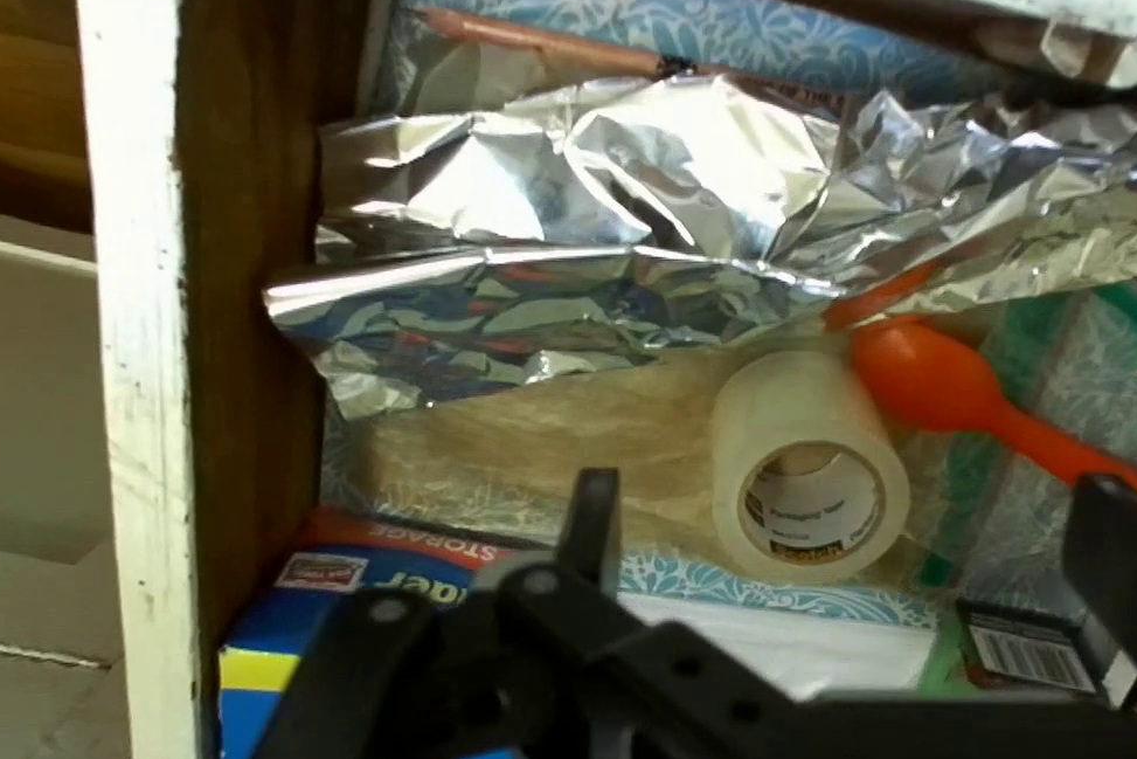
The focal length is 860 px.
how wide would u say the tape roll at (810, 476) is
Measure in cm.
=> 5.5 cm
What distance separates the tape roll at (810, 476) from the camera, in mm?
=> 271 mm
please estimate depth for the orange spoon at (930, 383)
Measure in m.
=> 0.273 m
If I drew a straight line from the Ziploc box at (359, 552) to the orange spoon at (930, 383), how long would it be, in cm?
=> 19.7 cm
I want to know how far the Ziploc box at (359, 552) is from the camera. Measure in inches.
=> 11.4 in
